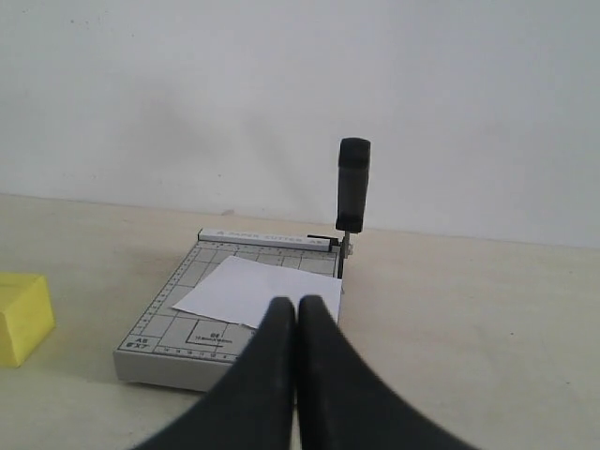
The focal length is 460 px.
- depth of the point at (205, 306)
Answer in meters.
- 0.448 m
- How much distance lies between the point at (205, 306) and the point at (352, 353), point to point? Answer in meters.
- 0.379 m
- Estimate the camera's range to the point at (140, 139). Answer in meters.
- 0.715 m
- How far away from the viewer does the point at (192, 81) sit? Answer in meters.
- 0.665 m
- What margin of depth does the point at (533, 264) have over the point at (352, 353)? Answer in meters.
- 0.528 m
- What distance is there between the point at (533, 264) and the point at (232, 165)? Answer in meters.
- 0.445 m
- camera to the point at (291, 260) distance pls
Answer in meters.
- 0.536 m
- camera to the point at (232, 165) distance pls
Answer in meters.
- 0.706 m
